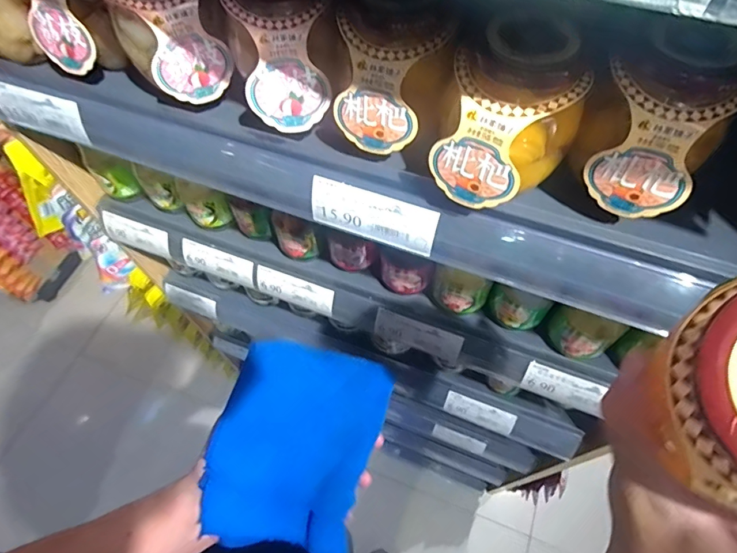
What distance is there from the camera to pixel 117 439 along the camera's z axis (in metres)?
1.53

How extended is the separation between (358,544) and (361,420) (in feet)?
3.66

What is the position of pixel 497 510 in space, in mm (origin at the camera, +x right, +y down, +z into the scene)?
(368, 662, 1273)

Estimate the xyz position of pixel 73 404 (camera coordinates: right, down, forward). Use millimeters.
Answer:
(-970, 421, 1505)

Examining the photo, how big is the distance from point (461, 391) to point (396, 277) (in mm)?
260

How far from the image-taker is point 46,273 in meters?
1.67

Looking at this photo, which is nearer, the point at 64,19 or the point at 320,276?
the point at 64,19

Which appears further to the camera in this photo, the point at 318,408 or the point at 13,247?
the point at 13,247

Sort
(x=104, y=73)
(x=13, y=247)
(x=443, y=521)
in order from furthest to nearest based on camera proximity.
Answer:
(x=13, y=247) → (x=443, y=521) → (x=104, y=73)

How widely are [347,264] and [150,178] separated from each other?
0.25 meters

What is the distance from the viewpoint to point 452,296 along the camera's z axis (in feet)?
1.50

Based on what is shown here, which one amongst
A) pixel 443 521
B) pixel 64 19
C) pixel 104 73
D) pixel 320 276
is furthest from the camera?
pixel 443 521

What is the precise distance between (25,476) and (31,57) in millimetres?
1576

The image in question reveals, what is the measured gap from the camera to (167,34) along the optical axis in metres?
0.30

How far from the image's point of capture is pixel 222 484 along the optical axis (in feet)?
1.15

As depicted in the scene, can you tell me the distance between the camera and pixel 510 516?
4.087 feet

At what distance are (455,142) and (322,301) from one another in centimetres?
30.7

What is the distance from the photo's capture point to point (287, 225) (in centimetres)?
47.6

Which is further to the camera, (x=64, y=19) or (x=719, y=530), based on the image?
(x=64, y=19)

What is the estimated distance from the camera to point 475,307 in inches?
18.51

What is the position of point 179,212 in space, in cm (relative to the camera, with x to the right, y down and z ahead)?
(-23.5, -8.0, 56.1)

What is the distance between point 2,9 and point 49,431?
1.54 metres

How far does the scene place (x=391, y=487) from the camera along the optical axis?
4.415ft
